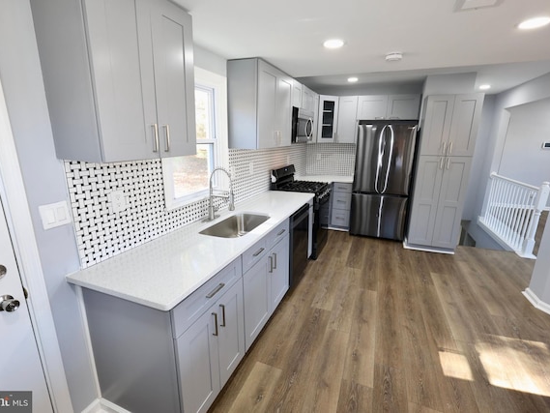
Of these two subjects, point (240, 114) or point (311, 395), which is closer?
point (311, 395)

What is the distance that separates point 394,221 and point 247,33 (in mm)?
3428

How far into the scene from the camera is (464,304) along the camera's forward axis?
274 cm

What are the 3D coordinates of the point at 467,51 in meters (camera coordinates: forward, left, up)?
(2.20, -1.56, 1.25)

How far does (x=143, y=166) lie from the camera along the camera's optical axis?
68.0 inches

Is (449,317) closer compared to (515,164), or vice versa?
(449,317)

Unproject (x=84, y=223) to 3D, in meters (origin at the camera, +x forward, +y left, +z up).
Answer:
(1.41, 0.99, -0.09)

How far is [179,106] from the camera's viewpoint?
151cm

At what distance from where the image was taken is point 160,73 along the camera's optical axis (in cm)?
138

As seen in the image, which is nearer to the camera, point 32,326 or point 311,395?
point 32,326

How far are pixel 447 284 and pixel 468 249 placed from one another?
56.9 inches

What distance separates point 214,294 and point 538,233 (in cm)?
616

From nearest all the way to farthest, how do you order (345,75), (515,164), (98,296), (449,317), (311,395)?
(98,296)
(311,395)
(449,317)
(345,75)
(515,164)

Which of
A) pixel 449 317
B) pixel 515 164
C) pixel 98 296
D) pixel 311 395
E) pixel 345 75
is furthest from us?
pixel 515 164

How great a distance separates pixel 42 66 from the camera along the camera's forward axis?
3.85 ft

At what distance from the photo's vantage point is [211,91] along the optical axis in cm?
240

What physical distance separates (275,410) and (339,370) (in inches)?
21.4

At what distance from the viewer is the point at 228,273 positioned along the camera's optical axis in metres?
1.62

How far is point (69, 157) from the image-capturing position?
4.04ft

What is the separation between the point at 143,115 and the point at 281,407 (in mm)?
1837

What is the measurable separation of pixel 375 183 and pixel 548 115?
4213 millimetres

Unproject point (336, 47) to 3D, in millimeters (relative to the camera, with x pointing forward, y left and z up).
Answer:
(2126, -485, 1244)

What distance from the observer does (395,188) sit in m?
4.05
